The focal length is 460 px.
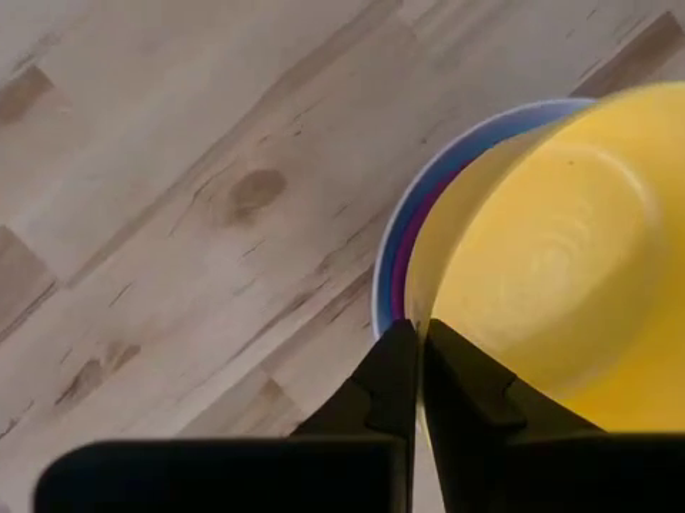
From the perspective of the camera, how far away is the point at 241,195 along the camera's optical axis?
0.234 m

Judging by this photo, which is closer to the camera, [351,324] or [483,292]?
[483,292]

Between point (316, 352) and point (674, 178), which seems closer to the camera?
point (674, 178)

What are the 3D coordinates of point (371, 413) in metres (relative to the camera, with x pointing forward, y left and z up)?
(0.063, -0.004, -0.021)

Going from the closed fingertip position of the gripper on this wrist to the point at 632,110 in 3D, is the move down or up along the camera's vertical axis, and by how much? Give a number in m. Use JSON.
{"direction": "up", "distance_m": 0.058}

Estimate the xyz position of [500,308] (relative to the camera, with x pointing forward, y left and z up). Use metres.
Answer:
(0.149, -0.052, -0.017)

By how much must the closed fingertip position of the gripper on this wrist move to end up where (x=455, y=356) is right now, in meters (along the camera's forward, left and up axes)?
(-0.026, -0.002, 0.001)

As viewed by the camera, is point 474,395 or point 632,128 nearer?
point 474,395

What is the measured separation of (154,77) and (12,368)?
16.1 centimetres

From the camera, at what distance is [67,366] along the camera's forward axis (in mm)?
241

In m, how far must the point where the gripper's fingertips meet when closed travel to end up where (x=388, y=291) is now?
0.070

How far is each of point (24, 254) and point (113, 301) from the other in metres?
0.047

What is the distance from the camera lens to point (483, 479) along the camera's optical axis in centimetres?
6.1

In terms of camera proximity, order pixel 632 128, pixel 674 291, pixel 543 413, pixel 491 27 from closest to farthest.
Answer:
pixel 543 413, pixel 632 128, pixel 674 291, pixel 491 27

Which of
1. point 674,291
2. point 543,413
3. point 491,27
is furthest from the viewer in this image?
point 491,27

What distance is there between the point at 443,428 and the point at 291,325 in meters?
0.166

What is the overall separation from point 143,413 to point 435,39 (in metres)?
0.242

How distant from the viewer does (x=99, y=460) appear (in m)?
0.036

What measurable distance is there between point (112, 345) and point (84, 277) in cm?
3.7

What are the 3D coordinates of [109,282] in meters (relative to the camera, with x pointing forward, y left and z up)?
(0.238, 0.115, -0.013)

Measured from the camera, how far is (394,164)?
0.233 metres

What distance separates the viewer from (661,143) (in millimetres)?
126

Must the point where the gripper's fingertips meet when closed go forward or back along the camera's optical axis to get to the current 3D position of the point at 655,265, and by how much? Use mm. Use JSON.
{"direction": "forward", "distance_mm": 41}

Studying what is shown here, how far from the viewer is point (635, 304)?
152mm

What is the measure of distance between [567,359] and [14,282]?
25.2 centimetres

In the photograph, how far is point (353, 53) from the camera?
0.747 ft

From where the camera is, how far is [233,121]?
23.1 centimetres
